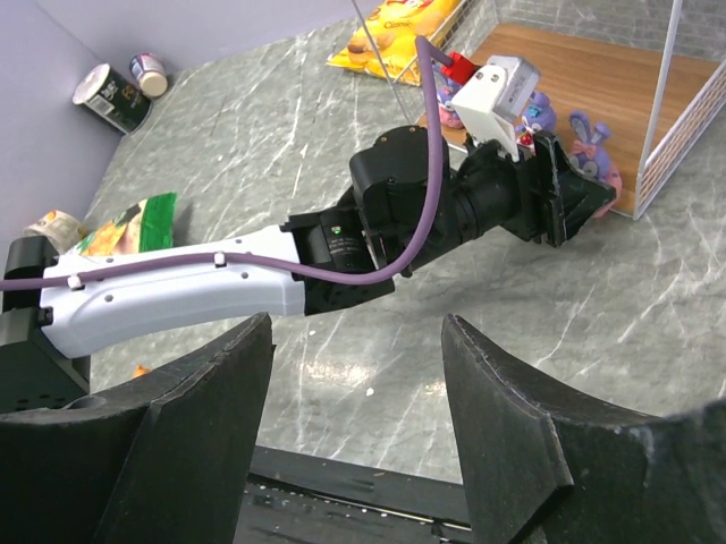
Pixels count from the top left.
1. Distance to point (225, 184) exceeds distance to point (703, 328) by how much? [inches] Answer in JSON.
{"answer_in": 13.9}
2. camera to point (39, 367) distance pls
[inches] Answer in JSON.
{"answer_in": 11.7}
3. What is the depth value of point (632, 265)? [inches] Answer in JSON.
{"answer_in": 16.3}
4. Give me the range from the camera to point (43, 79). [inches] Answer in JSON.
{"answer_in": 33.3}
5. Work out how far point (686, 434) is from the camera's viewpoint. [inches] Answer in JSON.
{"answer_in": 1.5}
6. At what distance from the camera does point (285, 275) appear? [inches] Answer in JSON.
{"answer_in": 13.2}
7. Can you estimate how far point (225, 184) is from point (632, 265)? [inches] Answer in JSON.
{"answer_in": 23.2}
